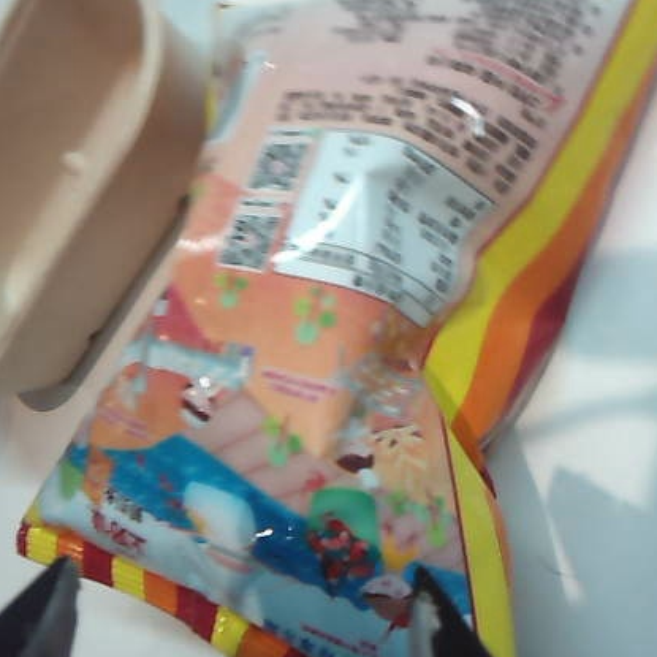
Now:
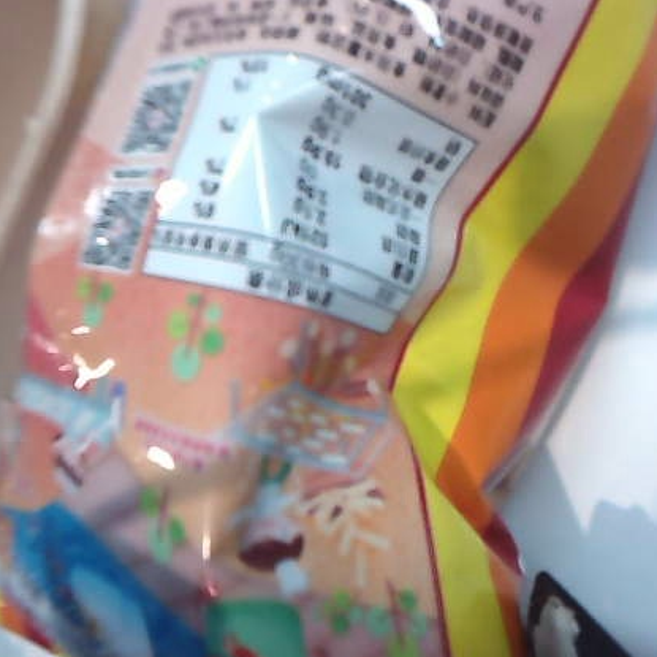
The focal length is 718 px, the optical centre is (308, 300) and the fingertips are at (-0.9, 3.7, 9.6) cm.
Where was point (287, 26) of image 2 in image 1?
[382, 116]
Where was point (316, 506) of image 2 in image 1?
[381, 437]
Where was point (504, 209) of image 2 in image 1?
[504, 251]
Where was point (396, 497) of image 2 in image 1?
[430, 438]
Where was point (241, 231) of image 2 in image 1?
[349, 249]
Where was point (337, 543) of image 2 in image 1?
[394, 462]
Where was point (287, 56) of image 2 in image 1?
[383, 136]
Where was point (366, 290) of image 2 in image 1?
[420, 295]
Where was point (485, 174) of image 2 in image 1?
[495, 225]
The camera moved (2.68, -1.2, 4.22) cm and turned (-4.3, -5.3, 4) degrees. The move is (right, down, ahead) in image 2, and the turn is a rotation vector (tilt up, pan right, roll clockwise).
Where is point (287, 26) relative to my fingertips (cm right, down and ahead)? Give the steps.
Same point in image 1: (382, 116)
Lens distortion: small
With the camera's turn undone = (382, 116) rotated by (4.3, 5.3, -4) degrees = (437, 47)
Shift in x = 437 - 287 = 150 px
Pixels from centre = 437 - 308 = 129 px
Depth = (focal length * move right - pixels from centre * move ahead) / shift = (718 * 2.68 - 129 * 4.22) / 150 = (1924.24 - 544.38) / 150 = 1379.86 / 150 = 9.2 cm
Right of the camera = (x - centre x) * depth / focal length = (287 - 308) * 9.2 / 718 = -0.3 cm
Down from the camera = (y - centre y) * depth / focal length = (26 - 300) * 9.2 / 718 = -3.5 cm
Offset = (right, down, depth) - fingertips = (-0.3, -3.5, 9.2) - (-0.9, 3.7, 9.6) = (0.6, -7.2, -0.4) cm
Between the fingers? no
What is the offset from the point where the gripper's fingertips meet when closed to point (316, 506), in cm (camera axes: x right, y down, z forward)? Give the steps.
Same point in image 1: (381, 437)
Lens distortion: small
With the camera's turn undone = (381, 437) rotated by (4.3, 5.3, -4) degrees = (455, 376)
Shift in x = 455 - 316 = 139 px
Pixels from centre = 455 - 308 = 147 px
Depth = (focal length * move right - pixels from centre * move ahead) / shift = (718 * 2.68 - 147 * 4.22) / 139 = (1924.24 - 620.34) / 139 = 1303.9 / 139 = 9.4 cm
Right of the camera = (x - centre x) * depth / focal length = (316 - 308) * 9.4 / 718 = 0.1 cm
Down from the camera = (y - centre y) * depth / focal length = (506 - 300) * 9.4 / 718 = 2.7 cm
Offset = (right, down, depth) - fingertips = (0.1, 2.7, 9.4) - (-0.9, 3.7, 9.6) = (1.0, -1.0, -0.2) cm
Between the fingers? maybe
